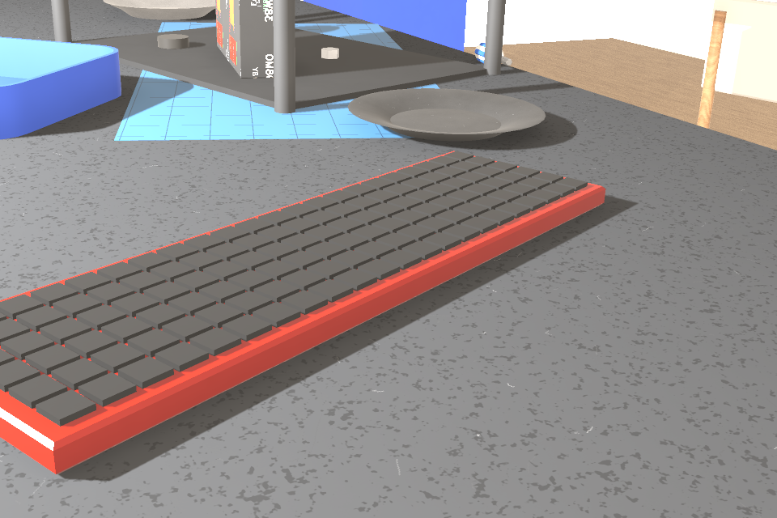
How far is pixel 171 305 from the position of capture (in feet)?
1.505

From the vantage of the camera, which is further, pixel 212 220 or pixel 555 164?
pixel 555 164

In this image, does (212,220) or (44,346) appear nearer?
(44,346)

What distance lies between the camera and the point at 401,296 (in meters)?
0.501

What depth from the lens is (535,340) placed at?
1.545ft

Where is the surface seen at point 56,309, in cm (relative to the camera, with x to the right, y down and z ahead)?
(-15.7, 2.4, 45.3)

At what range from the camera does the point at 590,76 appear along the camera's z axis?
567.3 cm

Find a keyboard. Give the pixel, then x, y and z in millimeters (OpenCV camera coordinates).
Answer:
(252, 297), at (-66, 19, 467)

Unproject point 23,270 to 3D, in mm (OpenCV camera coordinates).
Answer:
(-202, 7, 531)

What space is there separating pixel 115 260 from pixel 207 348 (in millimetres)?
158

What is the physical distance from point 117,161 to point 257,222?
21.7cm

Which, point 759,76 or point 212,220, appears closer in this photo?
point 212,220

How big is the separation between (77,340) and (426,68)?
734 millimetres

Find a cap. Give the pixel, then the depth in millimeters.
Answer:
(173, 41), 1143 millimeters

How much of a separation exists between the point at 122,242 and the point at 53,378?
192 mm

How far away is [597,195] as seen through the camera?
65.7 centimetres

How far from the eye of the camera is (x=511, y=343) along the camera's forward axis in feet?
1.532

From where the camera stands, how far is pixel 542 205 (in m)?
0.618

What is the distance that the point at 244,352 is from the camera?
420 millimetres
